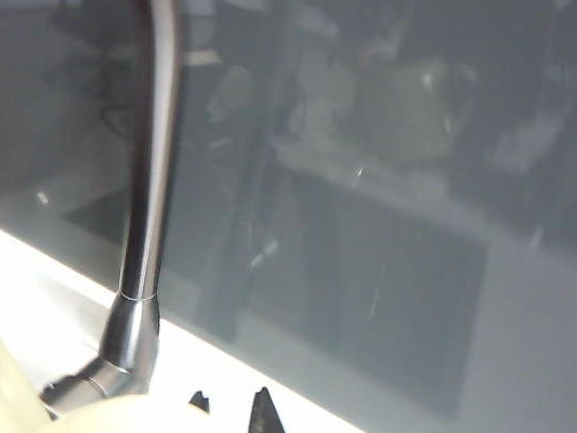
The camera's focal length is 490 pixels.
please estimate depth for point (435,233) 29.9 centimeters from the camera.
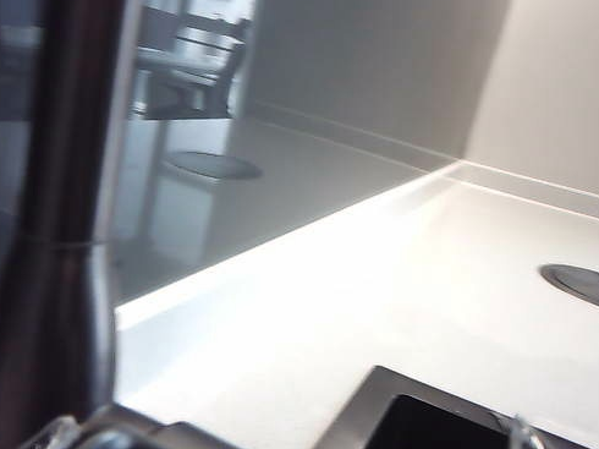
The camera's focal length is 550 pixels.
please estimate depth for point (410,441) 37.3 centimeters from the camera.
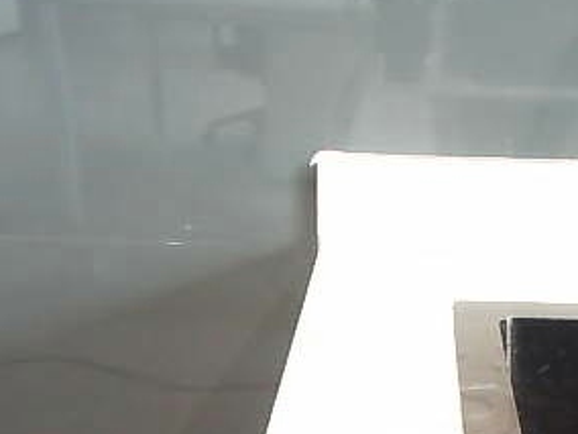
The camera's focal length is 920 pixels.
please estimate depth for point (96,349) 69.2 centimeters from the camera.
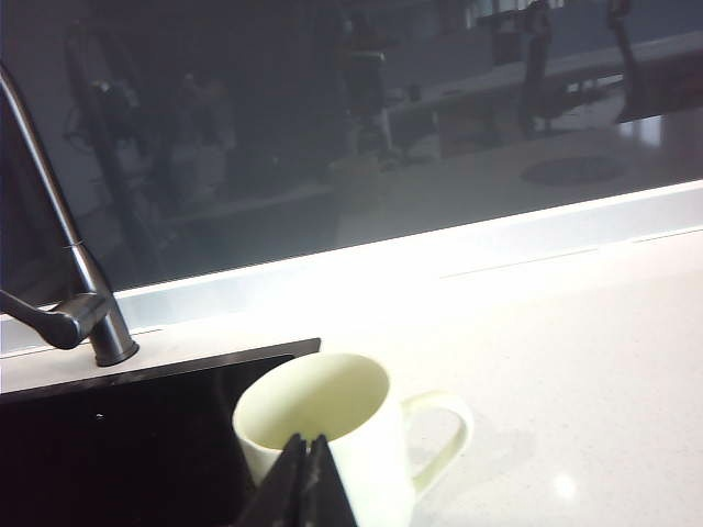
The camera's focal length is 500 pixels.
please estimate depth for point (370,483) 24.7 centimeters from the camera.
